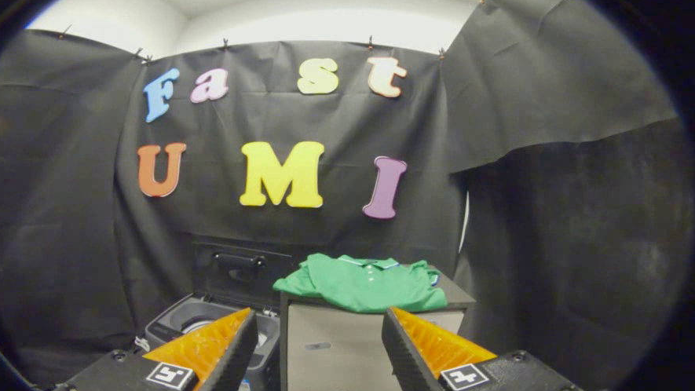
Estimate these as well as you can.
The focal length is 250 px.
Input: Give me the depth of point x=157, y=124. (Unit: millimetres)
Output: 1025 millimeters
Input: What is the distance between the camera and point x=305, y=235? (Unit: millimetres)
Output: 1079 millimeters
Input: camera to point x=190, y=196 distance pls
(Unit: millimetres)
Output: 1050 millimeters
Input: What is the depth value of point x=195, y=111? (Unit: millimetres)
Output: 1059 millimeters
